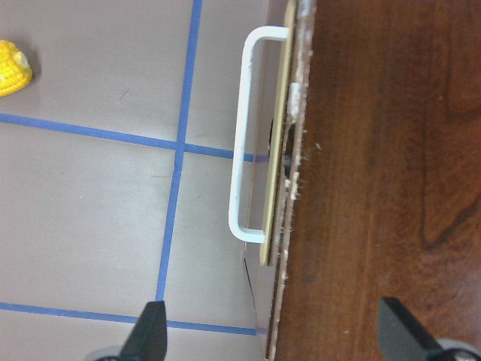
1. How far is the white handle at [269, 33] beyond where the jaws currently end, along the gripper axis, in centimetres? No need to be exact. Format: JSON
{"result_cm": 11}
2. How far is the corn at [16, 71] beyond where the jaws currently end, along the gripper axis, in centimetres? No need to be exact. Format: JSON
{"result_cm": 21}
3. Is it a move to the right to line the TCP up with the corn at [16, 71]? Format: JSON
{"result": false}
